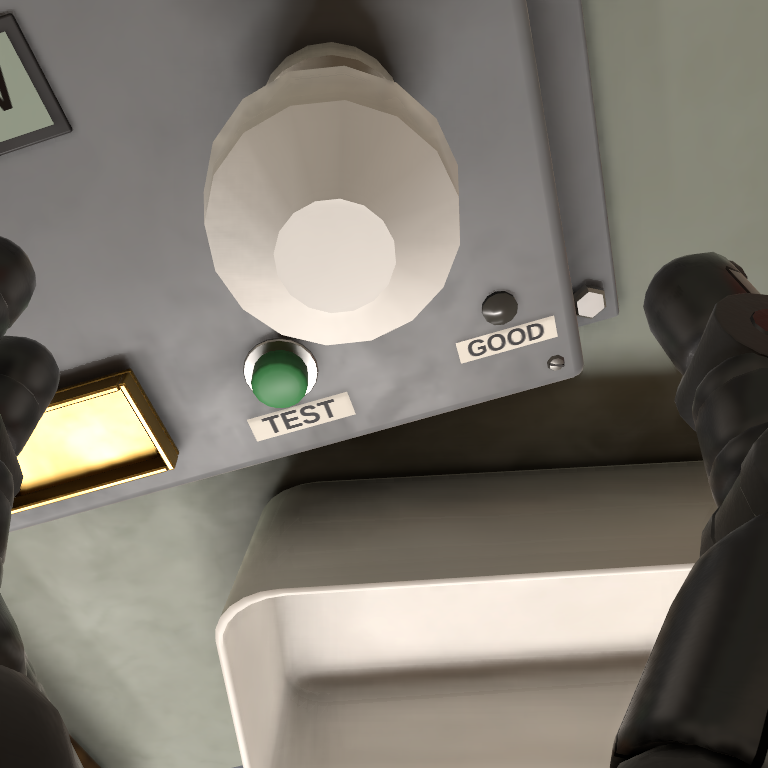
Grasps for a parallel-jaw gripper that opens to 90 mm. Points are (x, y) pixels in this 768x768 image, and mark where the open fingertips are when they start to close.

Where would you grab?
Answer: [[224, 366], [336, 378]]

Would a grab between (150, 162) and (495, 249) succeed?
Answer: Yes

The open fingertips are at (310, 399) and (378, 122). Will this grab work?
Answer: No

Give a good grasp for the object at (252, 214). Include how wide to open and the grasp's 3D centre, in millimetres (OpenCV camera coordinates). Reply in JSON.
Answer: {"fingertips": [[164, 201], [495, 201]], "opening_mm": 76, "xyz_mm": [-12, -42, 165]}

